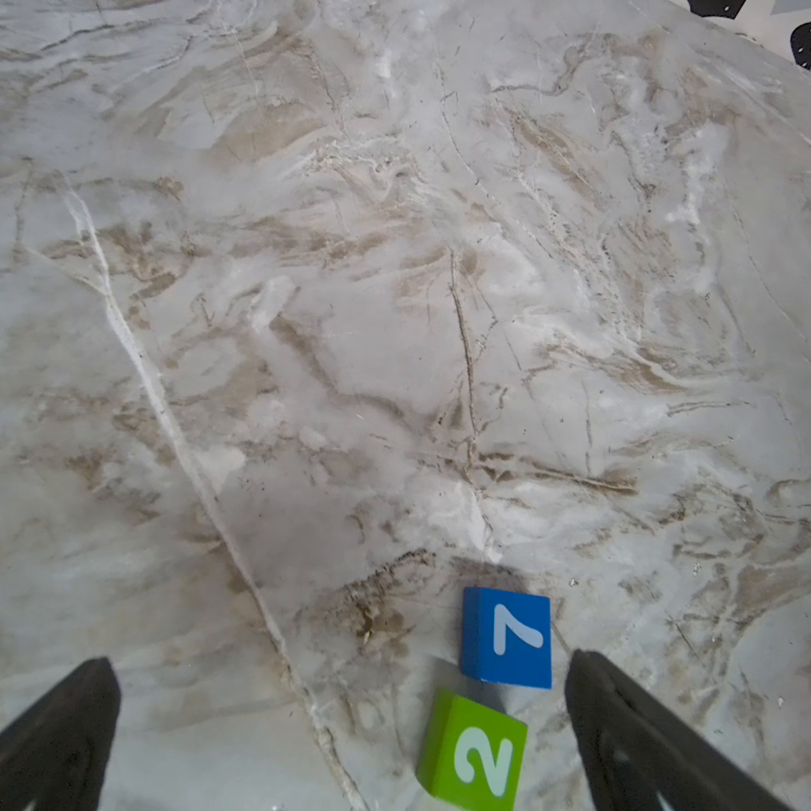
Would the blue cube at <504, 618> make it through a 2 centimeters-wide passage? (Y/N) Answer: N
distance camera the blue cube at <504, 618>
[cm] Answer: Around 17.1 centimeters.
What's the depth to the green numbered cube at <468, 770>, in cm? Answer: Approximately 15.4 centimeters.
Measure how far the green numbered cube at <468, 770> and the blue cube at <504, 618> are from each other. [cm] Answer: It's about 4.8 centimeters.
